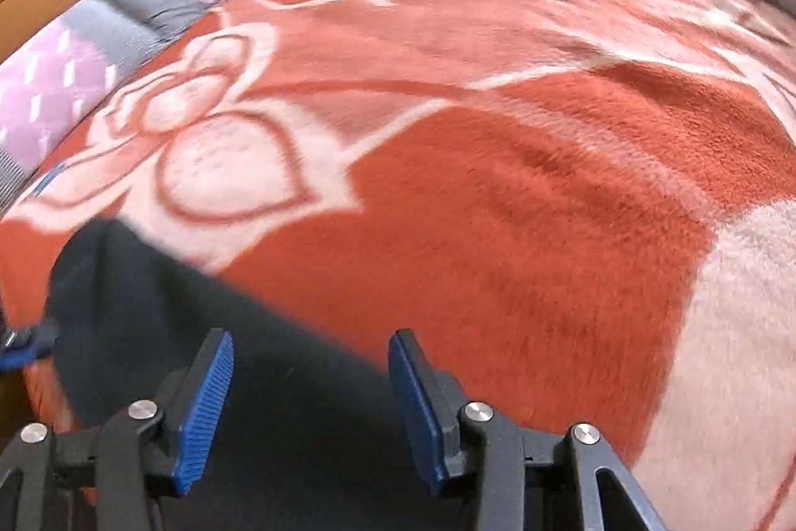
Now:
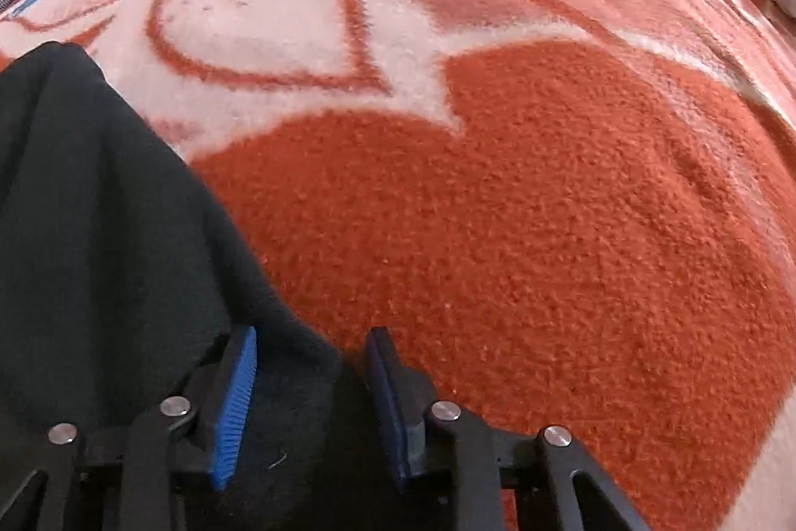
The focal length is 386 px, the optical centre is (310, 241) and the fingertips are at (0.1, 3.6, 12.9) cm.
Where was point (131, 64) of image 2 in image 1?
[156, 224]
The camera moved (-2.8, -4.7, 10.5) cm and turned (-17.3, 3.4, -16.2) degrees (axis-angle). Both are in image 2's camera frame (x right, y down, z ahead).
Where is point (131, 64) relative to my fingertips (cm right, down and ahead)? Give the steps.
In image 1: (156, 224)
Lens distortion: too large to triangulate
Estimated depth ≈ 22.9 cm
Right of the camera ≈ -12.5 cm
Down from the camera ≈ -12.4 cm
Offset = (right, down, depth) - fingertips = (-12.5, -12.4, 22.9) - (0.1, 3.6, 12.9) = (-12.6, -16.0, 10.0) cm
Between the fingers? no
